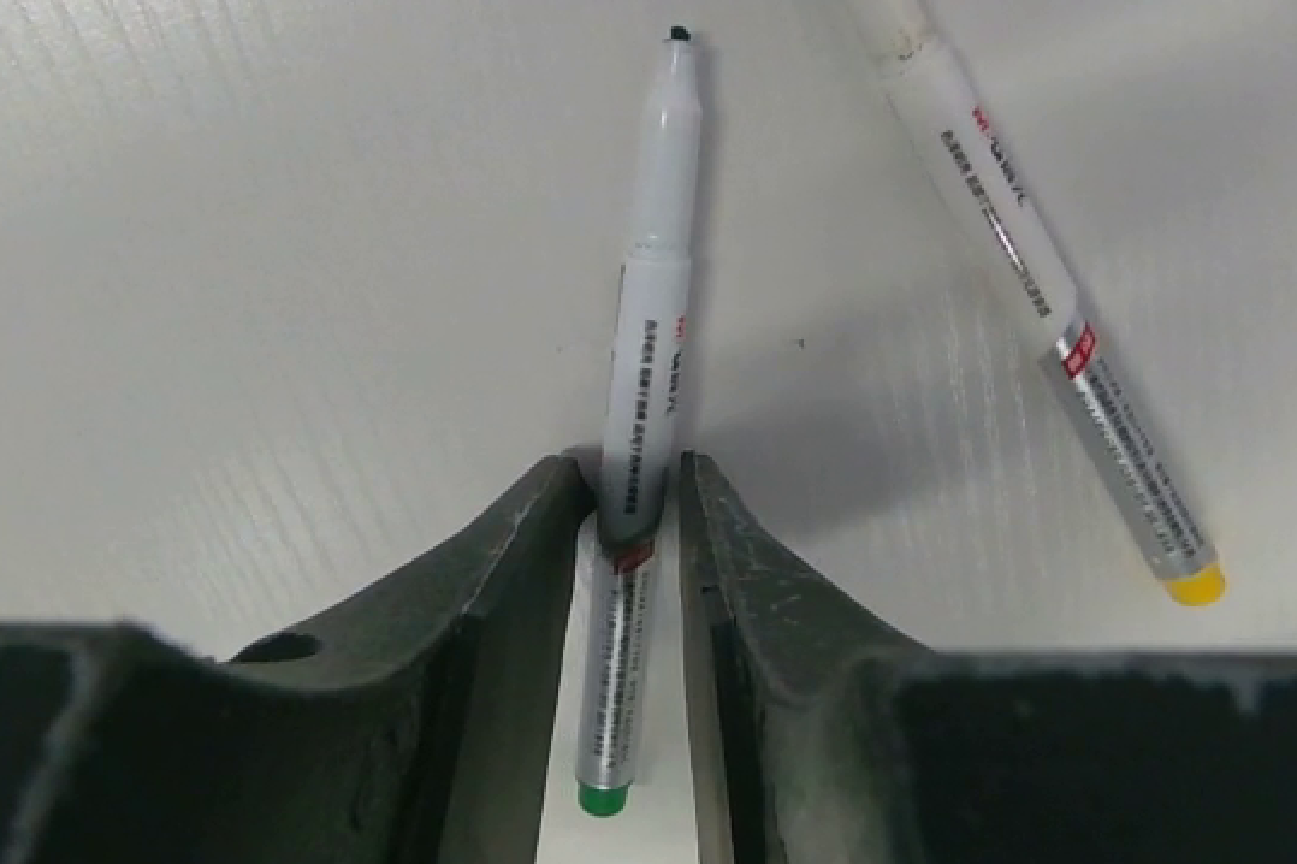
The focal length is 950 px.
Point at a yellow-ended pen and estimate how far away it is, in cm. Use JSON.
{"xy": [997, 232], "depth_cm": 13.0}
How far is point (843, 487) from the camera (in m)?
0.145
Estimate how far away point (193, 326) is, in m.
0.136
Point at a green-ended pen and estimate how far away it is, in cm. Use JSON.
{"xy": [658, 253], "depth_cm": 12.9}
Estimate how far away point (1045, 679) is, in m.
0.033
